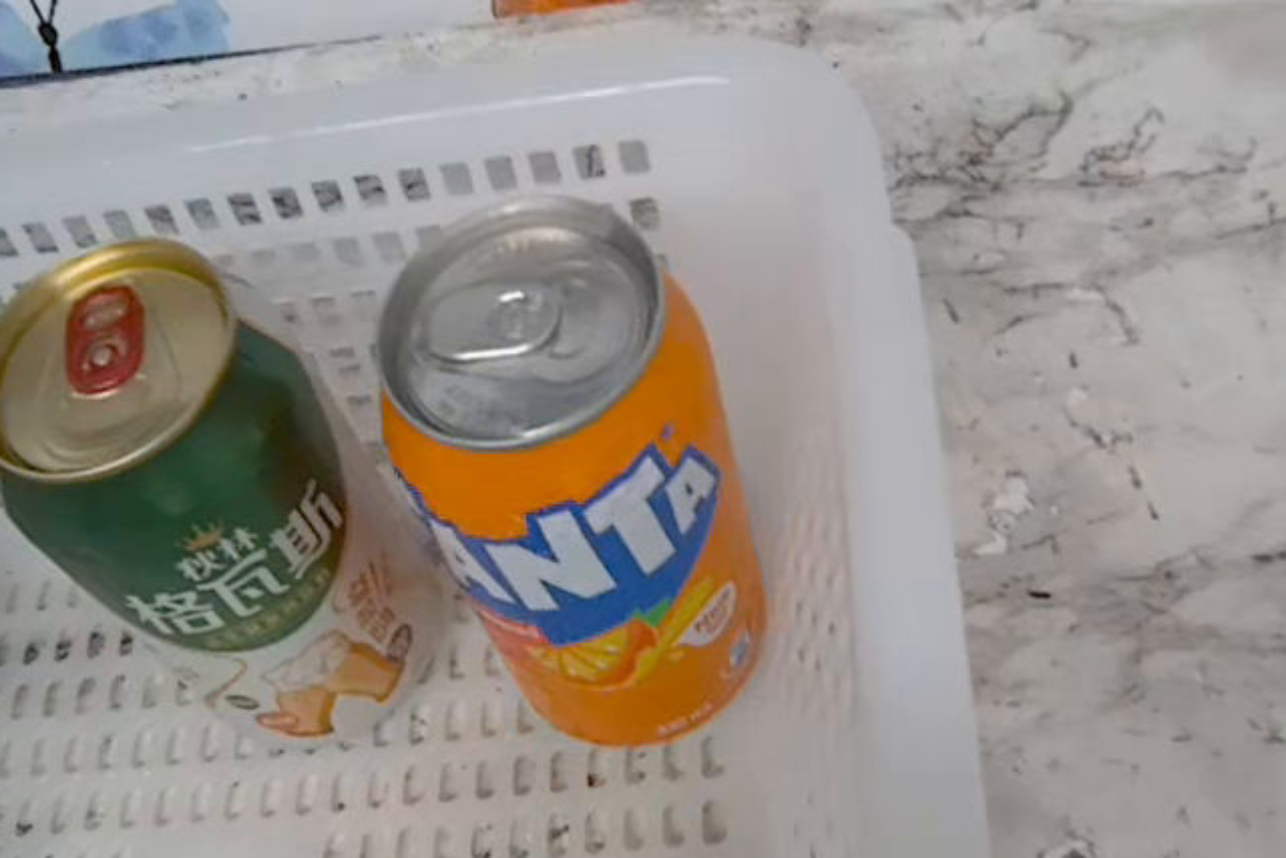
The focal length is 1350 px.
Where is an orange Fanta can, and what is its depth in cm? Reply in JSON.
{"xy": [551, 370], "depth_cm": 23.6}
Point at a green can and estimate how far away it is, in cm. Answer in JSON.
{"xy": [189, 489], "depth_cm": 25.1}
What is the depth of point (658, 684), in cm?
29.3
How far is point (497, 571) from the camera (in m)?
0.255
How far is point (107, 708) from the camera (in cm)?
35.6
